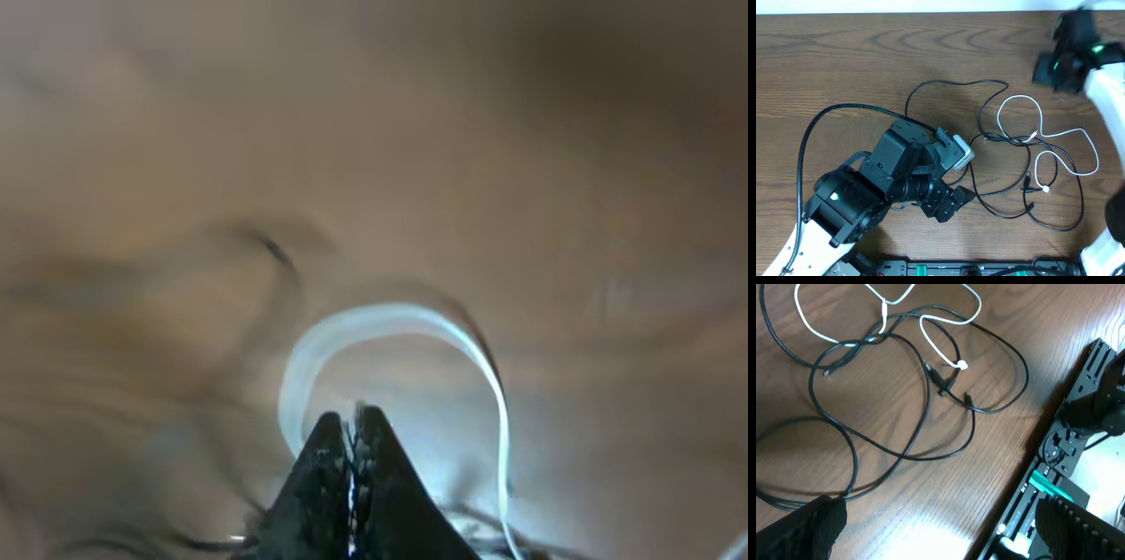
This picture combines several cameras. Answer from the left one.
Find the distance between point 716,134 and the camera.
Somewhere near 25.1cm.
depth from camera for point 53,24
It's 30.9cm away.
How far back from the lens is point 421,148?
I'd estimate 27.4cm.
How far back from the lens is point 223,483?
It's 30.1cm away.
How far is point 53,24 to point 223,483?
Around 31.2cm, point to point.
